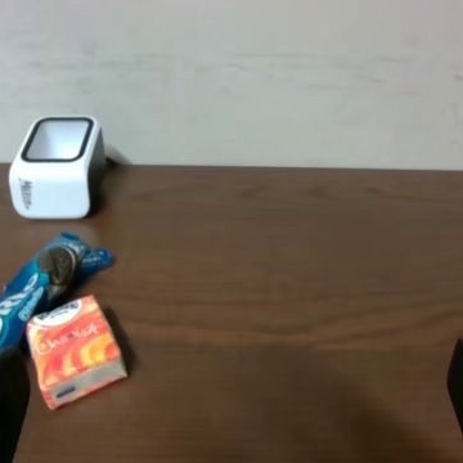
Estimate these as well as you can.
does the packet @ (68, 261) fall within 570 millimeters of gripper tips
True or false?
True
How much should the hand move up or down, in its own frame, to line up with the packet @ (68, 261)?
102 millimeters down
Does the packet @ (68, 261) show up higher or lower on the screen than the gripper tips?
Higher
